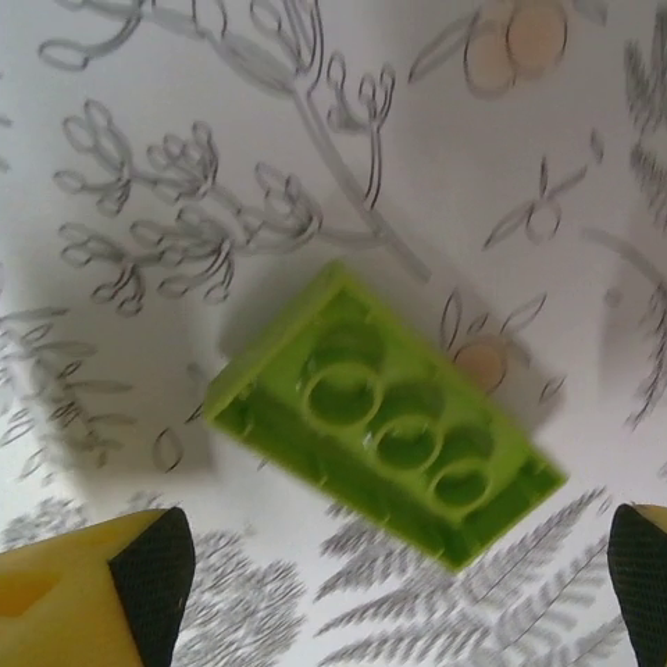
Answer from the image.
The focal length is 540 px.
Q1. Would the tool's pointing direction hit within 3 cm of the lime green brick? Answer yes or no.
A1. Yes.

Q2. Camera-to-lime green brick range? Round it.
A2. That's 9 cm.

